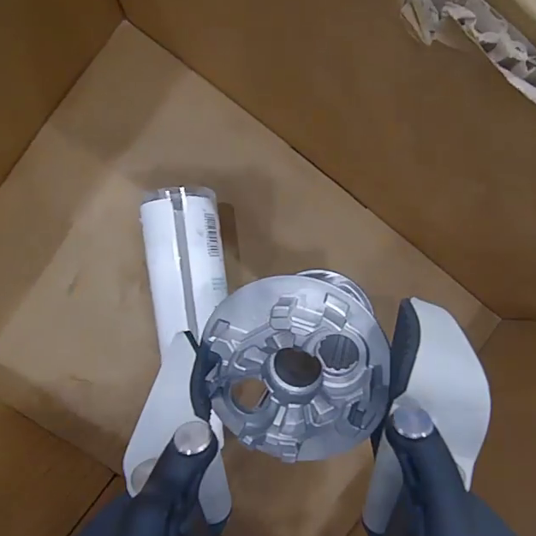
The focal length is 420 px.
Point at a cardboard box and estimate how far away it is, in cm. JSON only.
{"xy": [464, 78], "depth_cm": 11.6}
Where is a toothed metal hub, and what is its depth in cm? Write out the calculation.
Pixel: (293, 377)
Edges: (287, 276), (309, 459)
Apparent size = sqrt((309 - 287)**2 + (459 - 276)**2) = 184 px
Real size ~ 5.1 cm
Depth = focal length * real size / apparent size = 420 * 5.1 / 184 = 11.6 cm
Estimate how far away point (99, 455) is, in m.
0.24
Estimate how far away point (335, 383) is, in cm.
11.0
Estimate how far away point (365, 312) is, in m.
0.11
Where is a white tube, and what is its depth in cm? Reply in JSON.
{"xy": [185, 248], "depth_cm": 20.0}
